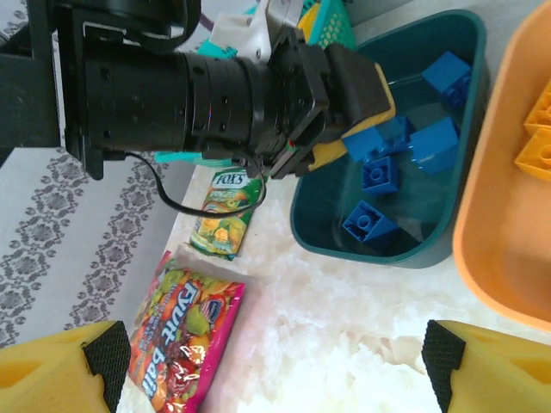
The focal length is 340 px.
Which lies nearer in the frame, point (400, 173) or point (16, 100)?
point (16, 100)

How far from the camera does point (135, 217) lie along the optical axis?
697 millimetres

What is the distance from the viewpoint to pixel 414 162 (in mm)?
316

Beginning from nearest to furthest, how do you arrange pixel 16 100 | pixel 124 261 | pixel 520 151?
1. pixel 16 100
2. pixel 520 151
3. pixel 124 261

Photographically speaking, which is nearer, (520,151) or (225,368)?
(520,151)

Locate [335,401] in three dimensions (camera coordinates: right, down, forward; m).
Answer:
(0.056, 0.180, 0.316)

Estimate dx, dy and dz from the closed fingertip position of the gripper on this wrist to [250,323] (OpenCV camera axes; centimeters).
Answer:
(-3.2, 10.9, 33.9)

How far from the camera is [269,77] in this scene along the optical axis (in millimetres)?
197

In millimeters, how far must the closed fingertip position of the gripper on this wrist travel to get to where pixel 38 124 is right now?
131

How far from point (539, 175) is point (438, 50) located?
0.546 ft

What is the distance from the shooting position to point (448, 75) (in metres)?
0.32

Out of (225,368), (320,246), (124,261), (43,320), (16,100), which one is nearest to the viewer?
(16,100)

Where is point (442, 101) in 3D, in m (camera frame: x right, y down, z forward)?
(0.174, -0.113, 0.349)

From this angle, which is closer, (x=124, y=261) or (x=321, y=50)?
(x=321, y=50)

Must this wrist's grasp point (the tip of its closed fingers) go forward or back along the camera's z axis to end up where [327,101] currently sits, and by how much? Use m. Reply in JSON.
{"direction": "forward", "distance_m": 0.086}

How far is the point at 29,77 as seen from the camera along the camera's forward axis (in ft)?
0.43

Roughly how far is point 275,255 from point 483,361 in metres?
0.38

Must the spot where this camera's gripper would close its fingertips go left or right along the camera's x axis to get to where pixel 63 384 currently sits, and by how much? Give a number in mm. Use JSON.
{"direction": "left", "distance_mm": 42}

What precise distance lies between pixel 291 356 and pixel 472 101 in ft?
0.99

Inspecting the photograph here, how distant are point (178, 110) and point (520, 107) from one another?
0.26m

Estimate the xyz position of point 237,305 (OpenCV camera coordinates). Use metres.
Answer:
(-0.050, 0.123, 0.439)

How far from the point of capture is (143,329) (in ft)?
1.66

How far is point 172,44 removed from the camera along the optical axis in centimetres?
16.9

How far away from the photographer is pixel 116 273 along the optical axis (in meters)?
0.68

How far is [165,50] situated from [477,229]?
23.2 cm

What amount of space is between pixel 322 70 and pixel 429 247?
14.5cm

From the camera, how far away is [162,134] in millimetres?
177
